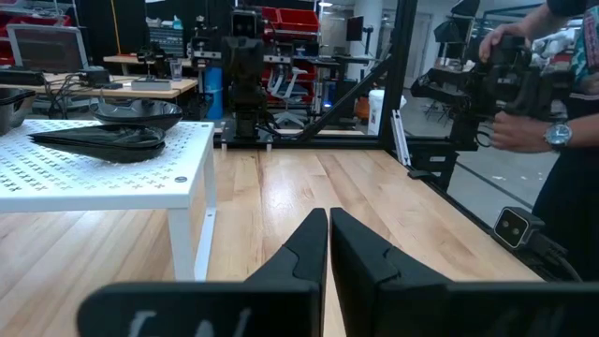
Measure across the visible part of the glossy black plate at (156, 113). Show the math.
Actual size: about 9.9 cm
Edges: (91, 107), (182, 118)
Size in the image = sqrt((182 - 91)^2 + (118 - 107)^2) = 92 px
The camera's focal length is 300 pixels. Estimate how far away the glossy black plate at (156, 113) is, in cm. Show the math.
Distance from the camera = focal length * actual size / size in the image = 300 * 9.9 / 92 = 32.3 cm
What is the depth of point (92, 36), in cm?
326.1
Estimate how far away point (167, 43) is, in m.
3.695
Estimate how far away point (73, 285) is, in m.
0.312
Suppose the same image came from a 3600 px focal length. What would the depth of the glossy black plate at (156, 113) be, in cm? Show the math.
Distance from the camera = focal length * actual size / size in the image = 3600 * 9.9 / 92 = 387.4 cm
